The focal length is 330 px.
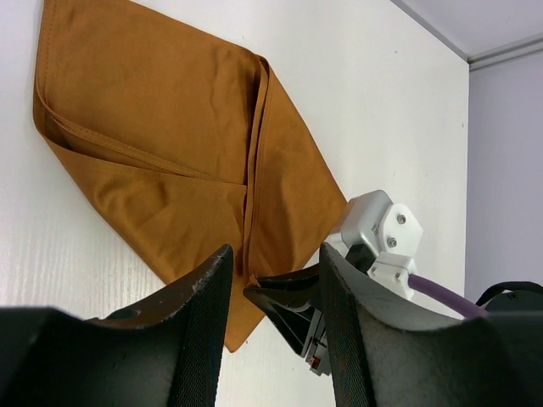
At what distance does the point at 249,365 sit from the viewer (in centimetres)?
35.2

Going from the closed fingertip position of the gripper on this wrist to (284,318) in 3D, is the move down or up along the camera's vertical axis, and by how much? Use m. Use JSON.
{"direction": "down", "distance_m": 0.077}

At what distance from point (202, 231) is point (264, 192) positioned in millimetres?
84

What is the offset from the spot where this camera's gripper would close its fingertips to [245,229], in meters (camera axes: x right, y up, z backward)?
(-0.030, -0.006, -0.197)

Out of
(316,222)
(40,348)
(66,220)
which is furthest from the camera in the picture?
(316,222)

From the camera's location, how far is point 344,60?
45.3 cm

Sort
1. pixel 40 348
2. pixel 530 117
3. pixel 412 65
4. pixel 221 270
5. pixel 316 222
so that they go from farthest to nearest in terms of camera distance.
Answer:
pixel 530 117, pixel 412 65, pixel 316 222, pixel 221 270, pixel 40 348

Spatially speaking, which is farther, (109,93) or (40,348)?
(109,93)

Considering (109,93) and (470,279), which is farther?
(470,279)

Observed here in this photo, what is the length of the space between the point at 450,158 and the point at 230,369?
0.573 meters

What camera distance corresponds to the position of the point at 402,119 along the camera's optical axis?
54.8 centimetres

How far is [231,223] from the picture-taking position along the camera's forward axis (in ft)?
1.103

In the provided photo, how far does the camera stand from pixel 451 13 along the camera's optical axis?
59.4cm

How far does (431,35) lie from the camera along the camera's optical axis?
613 millimetres

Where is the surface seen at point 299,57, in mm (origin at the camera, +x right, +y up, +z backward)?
(28, 180, -400)

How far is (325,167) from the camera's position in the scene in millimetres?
421

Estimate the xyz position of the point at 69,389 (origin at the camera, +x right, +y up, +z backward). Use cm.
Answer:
(-2.4, -2.1, -3.8)

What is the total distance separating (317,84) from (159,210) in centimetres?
25.6

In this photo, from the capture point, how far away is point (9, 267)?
8.92 inches

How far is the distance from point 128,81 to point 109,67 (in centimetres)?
1.7

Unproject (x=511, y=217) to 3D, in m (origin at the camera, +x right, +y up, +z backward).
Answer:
(0.498, -0.025, -0.697)

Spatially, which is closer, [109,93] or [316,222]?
[109,93]

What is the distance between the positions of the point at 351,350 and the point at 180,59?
301 millimetres

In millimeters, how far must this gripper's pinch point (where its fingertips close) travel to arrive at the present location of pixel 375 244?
64

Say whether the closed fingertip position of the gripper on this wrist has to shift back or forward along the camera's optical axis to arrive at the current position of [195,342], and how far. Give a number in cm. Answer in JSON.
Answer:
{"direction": "back", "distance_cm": 6.9}

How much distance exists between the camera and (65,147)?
24.5cm

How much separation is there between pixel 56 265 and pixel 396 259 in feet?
0.779
